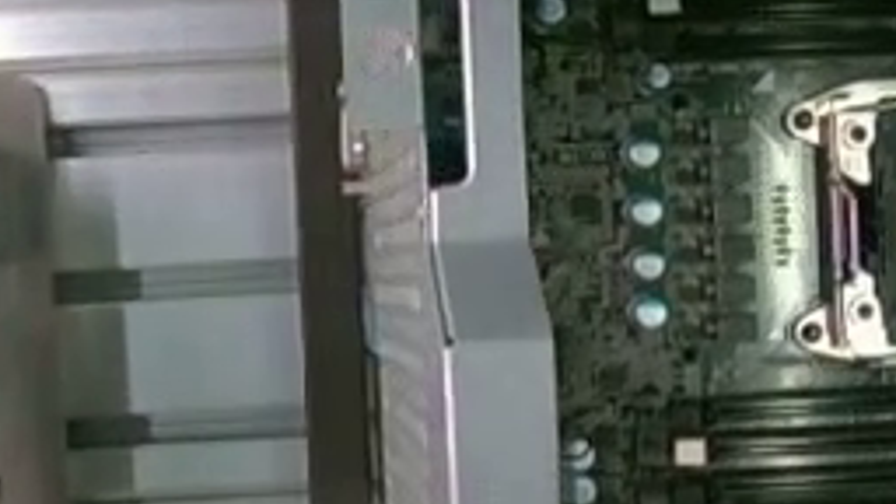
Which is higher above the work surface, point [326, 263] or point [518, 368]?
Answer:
point [518, 368]
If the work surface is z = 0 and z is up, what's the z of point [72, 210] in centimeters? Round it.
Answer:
~0 cm
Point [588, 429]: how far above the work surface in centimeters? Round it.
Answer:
~2 cm
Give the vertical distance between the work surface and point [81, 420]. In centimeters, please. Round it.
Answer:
~0 cm
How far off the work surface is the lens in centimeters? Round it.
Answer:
~38 cm
